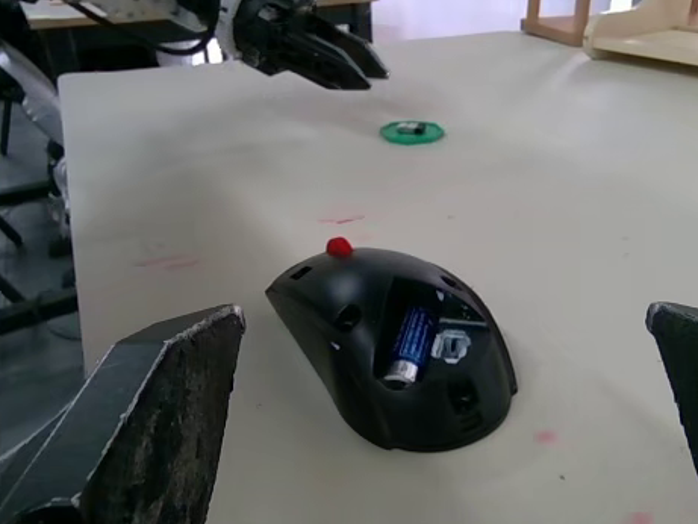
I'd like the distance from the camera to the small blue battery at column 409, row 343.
18.9cm.
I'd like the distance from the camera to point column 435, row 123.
45.2cm.
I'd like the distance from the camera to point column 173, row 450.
7.2cm.
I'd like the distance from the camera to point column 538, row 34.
80.3cm.
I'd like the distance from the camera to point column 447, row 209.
32.6cm.
